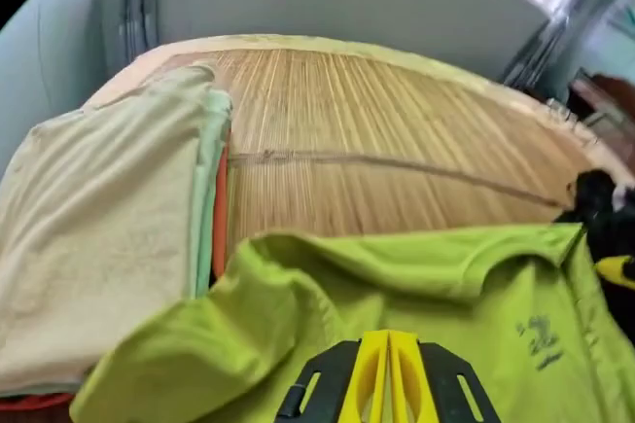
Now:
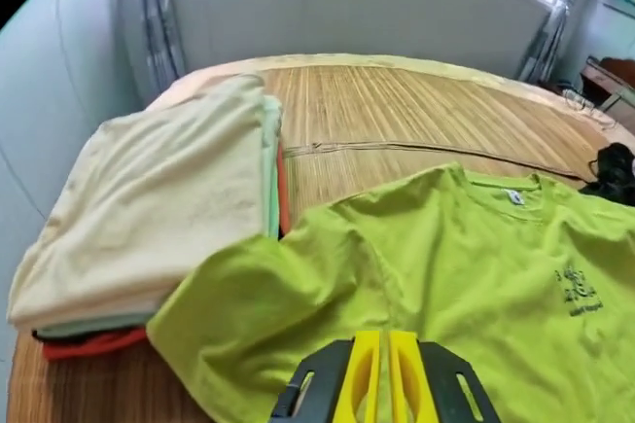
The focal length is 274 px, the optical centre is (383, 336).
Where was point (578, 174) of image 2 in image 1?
[555, 199]
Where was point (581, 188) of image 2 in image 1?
[557, 217]
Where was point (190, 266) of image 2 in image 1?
[102, 347]
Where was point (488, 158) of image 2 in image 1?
[463, 179]
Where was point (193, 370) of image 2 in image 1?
out of view
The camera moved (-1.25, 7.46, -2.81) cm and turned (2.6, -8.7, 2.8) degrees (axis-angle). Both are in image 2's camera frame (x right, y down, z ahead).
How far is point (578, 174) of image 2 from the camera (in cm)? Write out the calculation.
Match in image 1: (555, 199)
Lens distortion: too large to triangulate
Depth by eye ~ 48.2 cm
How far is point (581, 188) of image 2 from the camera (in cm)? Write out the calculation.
Match in image 1: (557, 217)
Lens distortion: too large to triangulate
Depth by eye ~ 45.0 cm
